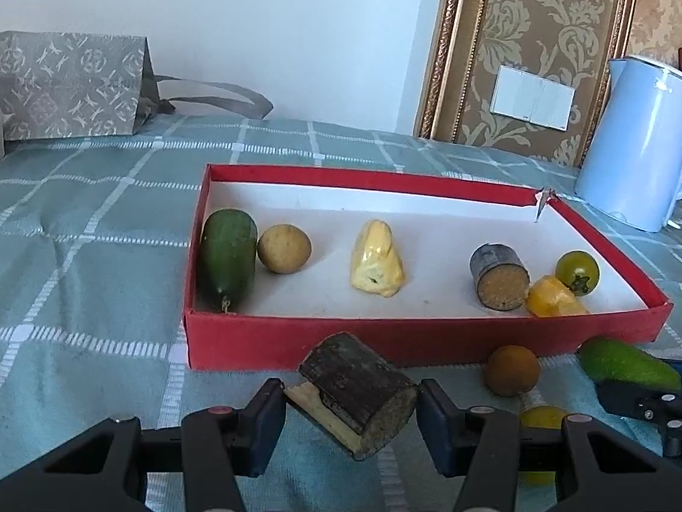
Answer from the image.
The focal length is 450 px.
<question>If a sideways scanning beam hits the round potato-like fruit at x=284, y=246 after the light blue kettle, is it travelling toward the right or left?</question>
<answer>left</answer>
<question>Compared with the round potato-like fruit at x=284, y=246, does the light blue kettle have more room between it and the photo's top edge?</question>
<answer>no</answer>
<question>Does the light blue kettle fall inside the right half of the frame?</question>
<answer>yes</answer>
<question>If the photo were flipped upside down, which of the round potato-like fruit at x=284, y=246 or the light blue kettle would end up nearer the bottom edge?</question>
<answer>the light blue kettle</answer>
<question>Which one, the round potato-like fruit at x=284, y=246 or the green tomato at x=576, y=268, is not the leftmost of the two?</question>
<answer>the green tomato</answer>
